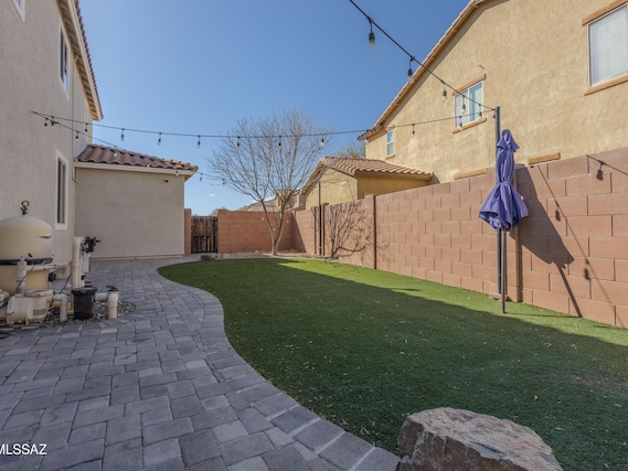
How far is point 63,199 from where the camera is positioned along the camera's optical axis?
851 cm

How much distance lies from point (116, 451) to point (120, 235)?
11.1m

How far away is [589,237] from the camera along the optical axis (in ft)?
14.3

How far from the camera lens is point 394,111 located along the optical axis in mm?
14776

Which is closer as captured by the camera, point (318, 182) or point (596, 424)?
point (596, 424)

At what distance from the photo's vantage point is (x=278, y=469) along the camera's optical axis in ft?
5.39

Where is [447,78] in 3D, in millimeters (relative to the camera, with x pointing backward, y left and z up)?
(-11522, -4810, 5665)

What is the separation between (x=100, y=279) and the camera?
23.5 feet

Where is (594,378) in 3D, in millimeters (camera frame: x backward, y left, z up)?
(-2709, -2340, -1199)

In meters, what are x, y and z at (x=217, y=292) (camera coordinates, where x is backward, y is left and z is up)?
(-6.08, 1.88, -1.12)

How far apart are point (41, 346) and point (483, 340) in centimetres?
482

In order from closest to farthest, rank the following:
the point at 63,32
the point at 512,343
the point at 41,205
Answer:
the point at 512,343
the point at 41,205
the point at 63,32

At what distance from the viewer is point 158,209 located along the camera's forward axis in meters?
11.8

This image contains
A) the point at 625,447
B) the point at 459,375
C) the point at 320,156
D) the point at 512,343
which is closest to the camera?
the point at 625,447

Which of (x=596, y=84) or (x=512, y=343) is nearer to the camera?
(x=512, y=343)

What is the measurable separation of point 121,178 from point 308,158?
8023 mm

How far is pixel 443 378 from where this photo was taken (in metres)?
2.65

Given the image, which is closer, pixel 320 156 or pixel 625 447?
pixel 625 447

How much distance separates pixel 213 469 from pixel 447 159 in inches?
473

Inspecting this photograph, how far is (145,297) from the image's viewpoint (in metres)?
5.59

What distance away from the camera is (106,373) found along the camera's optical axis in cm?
269

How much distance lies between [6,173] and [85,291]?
2371 millimetres

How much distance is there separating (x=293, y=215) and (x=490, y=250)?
1190cm
